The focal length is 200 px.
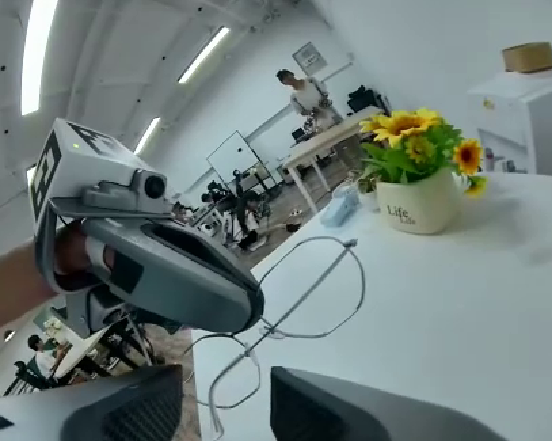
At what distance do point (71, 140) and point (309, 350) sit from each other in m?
0.311

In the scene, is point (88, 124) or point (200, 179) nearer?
point (88, 124)

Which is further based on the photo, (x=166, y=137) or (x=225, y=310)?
(x=166, y=137)

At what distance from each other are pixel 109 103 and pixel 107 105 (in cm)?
4.9

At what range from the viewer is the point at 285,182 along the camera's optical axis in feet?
18.150

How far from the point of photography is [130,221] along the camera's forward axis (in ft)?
0.365

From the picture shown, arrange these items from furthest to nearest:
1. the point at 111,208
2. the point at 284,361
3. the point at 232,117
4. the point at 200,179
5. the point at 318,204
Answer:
the point at 200,179 > the point at 232,117 > the point at 318,204 > the point at 284,361 > the point at 111,208

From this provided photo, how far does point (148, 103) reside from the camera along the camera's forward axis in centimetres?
420.1

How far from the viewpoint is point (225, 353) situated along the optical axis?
0.292 m

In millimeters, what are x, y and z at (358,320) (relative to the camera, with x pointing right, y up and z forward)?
(107, -117, 233)

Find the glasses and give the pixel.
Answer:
(320, 284)

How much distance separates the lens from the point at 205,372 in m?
0.270

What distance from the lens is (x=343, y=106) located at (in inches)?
177.52

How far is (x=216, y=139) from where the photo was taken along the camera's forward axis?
5342 millimetres

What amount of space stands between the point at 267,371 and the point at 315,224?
0.371 meters

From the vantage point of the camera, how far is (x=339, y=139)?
2053mm

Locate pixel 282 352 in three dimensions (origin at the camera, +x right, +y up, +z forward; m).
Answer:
(0.016, -0.176, 0.245)

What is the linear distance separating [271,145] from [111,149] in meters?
5.452
